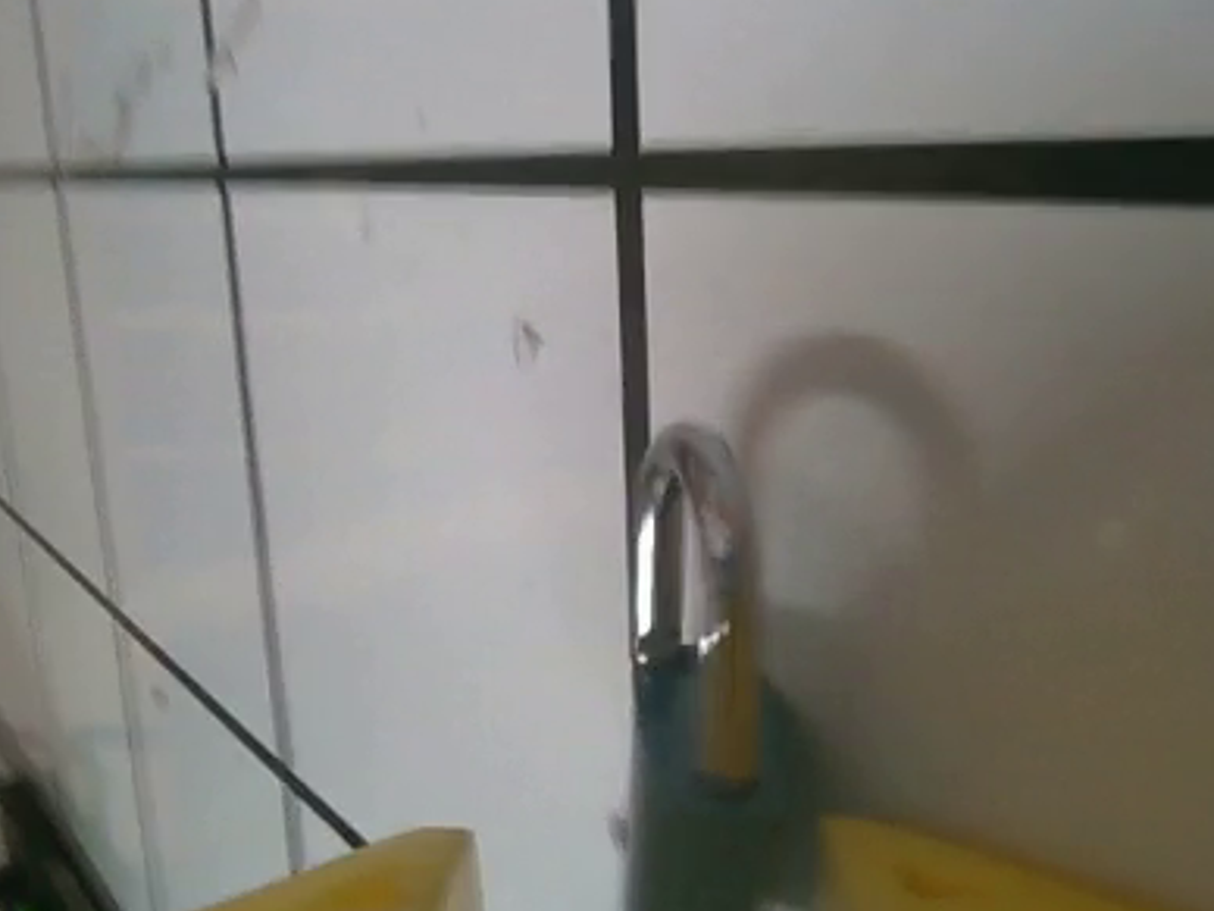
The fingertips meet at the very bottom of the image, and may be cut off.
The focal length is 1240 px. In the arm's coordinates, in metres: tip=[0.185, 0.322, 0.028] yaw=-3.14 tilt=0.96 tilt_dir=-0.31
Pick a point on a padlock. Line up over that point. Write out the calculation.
Padlock: at (702, 874)
Going straight down, the gripper lands at: (780, 830)
Offset right in the image ≈ -0.007 m
Offset up in the image ≈ -0.006 m
Image right, in the arm's axes = (cos(yaw), sin(yaw)) = (cos(-3.14), sin(-3.14)) = (-1.000, -0.002)
Image up, in the arm's axes = (-sin(yaw), cos(yaw)) = (0.002, -1.000)
Move = offset right × image right + offset up × image up = -0.007 × (-1.000, -0.002) + (-0.006) × (0.002, -1.000) = (0.007, 0.006) m
Goal = tip + move = (0.185, 0.322) + (0.007, 0.006) = (0.192, 0.328) m
Distance to move = √(0.007² + 0.006²) = 0.009 m
Lined up before moving (within 0.02 m)? 0.009 < 0.02, so yes
